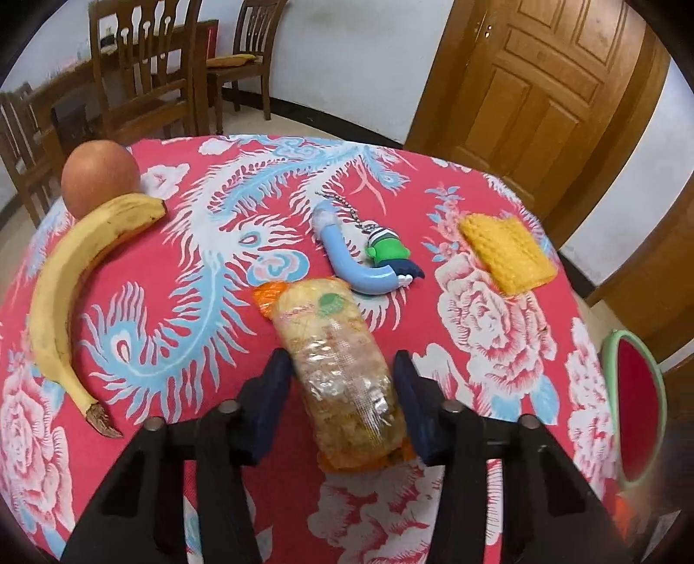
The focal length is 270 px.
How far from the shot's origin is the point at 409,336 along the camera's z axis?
0.481 ft

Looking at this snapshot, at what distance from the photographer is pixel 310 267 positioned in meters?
0.161

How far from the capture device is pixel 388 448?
0.096m

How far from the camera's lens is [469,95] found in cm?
101.2

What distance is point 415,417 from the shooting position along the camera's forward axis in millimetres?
79

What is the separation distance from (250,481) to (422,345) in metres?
0.114

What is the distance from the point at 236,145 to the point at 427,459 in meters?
0.291

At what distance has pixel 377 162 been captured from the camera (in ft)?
0.823

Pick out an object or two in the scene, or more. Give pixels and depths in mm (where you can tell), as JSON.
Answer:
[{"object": "yellow ribbed sponge", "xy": [508, 251], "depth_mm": 190}, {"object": "round orange-brown fruit", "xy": [100, 177]}, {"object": "clear snack packet", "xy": [341, 373]}, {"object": "banana", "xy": [65, 294]}, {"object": "counter", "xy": [195, 243], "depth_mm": 154}, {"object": "bead chain", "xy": [368, 256]}]

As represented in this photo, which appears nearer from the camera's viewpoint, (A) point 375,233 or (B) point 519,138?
(A) point 375,233

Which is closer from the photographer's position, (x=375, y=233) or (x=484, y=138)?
(x=375, y=233)

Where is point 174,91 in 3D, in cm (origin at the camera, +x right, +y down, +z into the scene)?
(-64.3, -73.8, 64.2)

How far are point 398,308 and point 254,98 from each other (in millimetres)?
1981

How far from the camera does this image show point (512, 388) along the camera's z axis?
0.137 metres

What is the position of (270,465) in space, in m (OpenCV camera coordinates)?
(-0.033, 0.079, 0.096)

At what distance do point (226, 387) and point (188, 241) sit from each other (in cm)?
10.0

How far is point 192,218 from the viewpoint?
0.166 m

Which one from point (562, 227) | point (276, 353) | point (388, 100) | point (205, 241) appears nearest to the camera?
point (276, 353)
